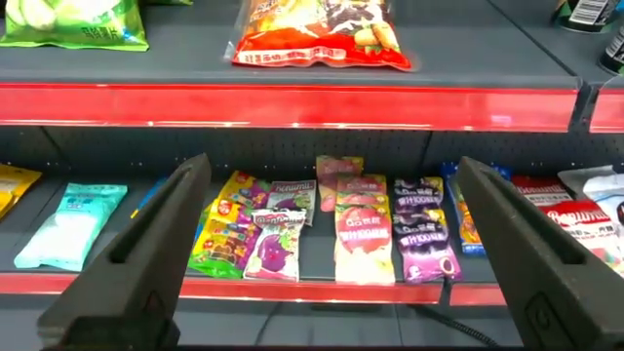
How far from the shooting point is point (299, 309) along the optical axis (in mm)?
937

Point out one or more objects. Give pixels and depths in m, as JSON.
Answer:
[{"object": "red snack bag", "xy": [323, 33], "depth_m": 0.309}]

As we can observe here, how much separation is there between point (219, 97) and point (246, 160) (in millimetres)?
474

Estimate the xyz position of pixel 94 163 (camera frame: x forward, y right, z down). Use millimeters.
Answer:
(794, -537, -46)

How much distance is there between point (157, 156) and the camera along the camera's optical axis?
2.540 ft

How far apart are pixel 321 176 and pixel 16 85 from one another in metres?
0.553

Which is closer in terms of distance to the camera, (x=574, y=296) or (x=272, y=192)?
(x=574, y=296)

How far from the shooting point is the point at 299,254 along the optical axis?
2.099 feet

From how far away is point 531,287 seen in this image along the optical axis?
8.5 centimetres

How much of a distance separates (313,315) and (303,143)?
1.672 feet

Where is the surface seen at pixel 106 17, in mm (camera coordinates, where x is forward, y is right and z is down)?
(344, -220, -177)

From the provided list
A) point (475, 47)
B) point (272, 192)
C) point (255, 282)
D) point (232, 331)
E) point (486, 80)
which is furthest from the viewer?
point (232, 331)

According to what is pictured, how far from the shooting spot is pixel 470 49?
35.4cm

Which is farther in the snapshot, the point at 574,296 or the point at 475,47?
the point at 475,47

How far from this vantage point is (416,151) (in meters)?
0.743

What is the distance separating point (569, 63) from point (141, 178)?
83.1 centimetres

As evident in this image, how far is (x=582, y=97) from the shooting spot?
30.4cm

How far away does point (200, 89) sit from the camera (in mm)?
304
